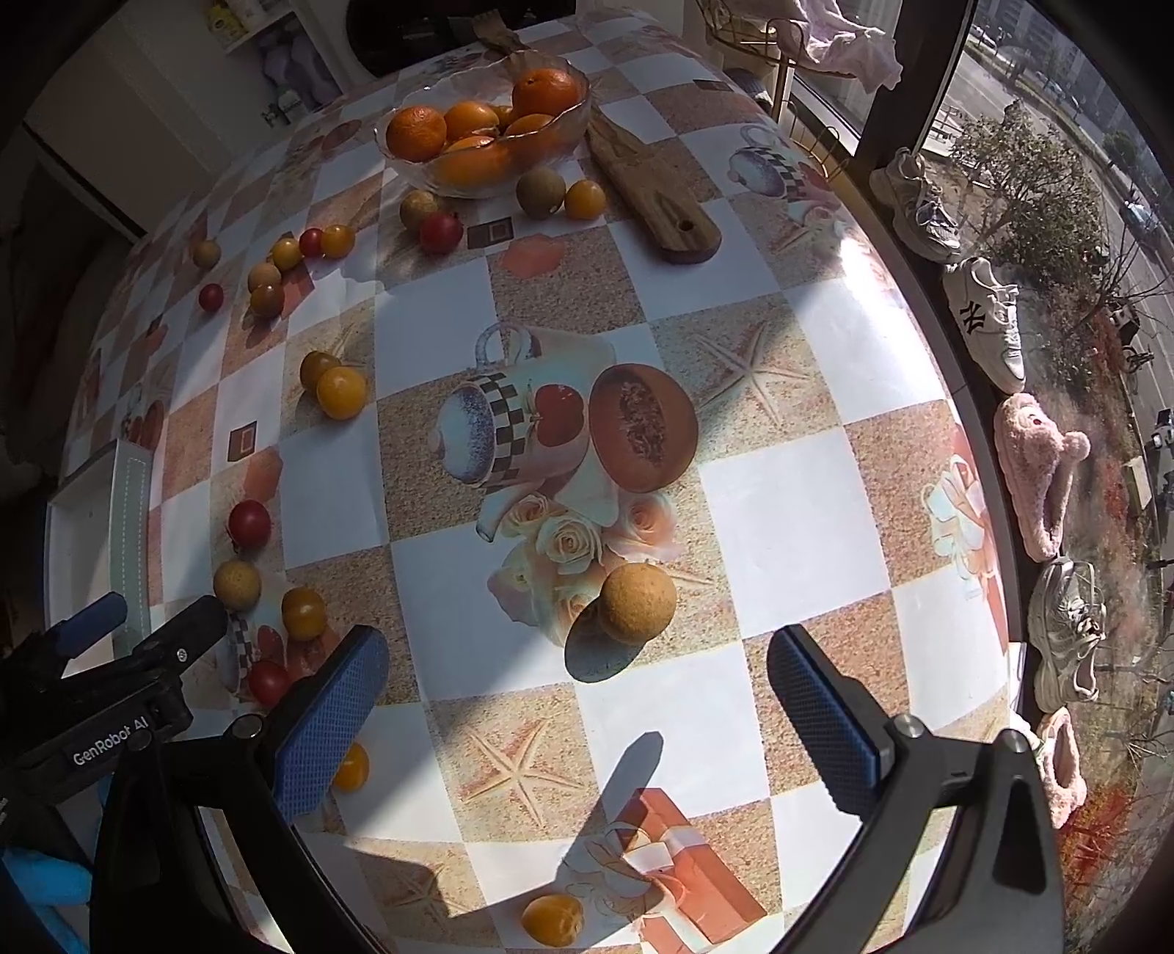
the orange fruit near (417, 130) or the tan round fruit near (637, 597) in front: tan round fruit
